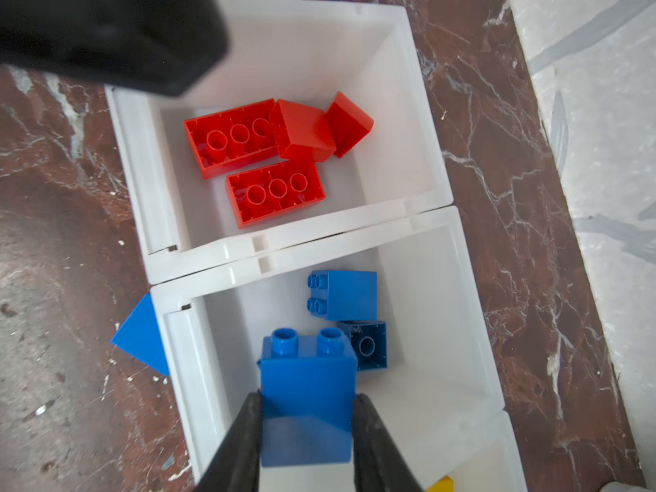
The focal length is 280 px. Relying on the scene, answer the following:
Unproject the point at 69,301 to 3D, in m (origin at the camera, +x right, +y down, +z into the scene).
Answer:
(-0.156, 0.031, 0.153)

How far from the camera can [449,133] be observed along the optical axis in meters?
0.30

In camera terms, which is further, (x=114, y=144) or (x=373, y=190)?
(x=373, y=190)

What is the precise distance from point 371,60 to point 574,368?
382 mm

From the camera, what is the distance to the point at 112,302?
162mm

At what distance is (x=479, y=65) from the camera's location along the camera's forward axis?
33.0 cm

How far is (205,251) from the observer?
0.410 ft

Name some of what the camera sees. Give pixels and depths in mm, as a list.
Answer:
- blue brick [308, 366]: 88 mm

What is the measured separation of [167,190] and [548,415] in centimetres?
41.4

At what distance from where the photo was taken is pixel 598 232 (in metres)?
0.39

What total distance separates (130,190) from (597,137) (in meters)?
0.49

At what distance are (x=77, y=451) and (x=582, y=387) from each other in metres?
0.48

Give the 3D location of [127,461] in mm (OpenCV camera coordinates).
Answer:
(-123, 123, 158)

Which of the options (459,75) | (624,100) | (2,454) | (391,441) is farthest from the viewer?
(624,100)

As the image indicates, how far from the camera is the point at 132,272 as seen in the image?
16.9 centimetres

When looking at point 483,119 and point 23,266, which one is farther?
point 483,119

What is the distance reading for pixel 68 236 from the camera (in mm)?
156

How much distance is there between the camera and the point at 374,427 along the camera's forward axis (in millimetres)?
76
